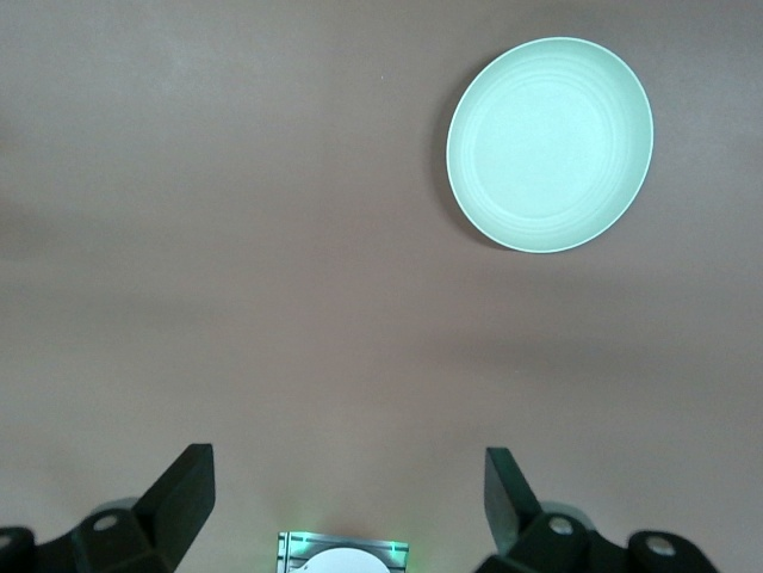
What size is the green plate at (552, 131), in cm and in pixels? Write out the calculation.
Actual span ~ 22.9 cm
Edges: (472, 222), (627, 67)
Apparent span = sqrt((627 - 472)**2 + (222 - 67)**2) = 219 px
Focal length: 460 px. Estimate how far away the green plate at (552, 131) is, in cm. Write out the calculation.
Depth = focal length * actual span / apparent span = 460 * 22.9 / 219 = 48.1 cm
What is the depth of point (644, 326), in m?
0.59
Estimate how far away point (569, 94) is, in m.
0.51
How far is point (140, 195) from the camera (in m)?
0.54
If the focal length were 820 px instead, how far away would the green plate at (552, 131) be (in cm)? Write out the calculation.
Depth = focal length * actual span / apparent span = 820 * 22.9 / 219 = 85.7 cm
